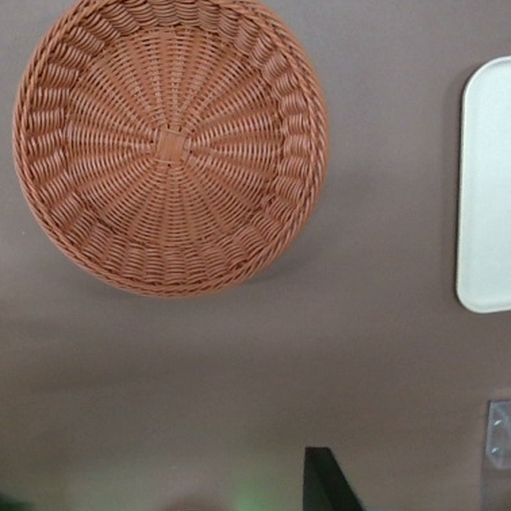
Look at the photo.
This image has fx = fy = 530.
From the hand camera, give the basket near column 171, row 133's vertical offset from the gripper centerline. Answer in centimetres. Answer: 14.3 cm up
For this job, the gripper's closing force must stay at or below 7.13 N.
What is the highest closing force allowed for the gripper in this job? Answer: The highest closing force allowed is 7.13 N.
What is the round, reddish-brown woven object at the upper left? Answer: It is an empty wicker-style basket.
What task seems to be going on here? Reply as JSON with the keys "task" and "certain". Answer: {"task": "possibly tabletop pick-and-place, but nothing is visibly being held or moved", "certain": false}
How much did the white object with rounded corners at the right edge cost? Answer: Can't tell from the photo.
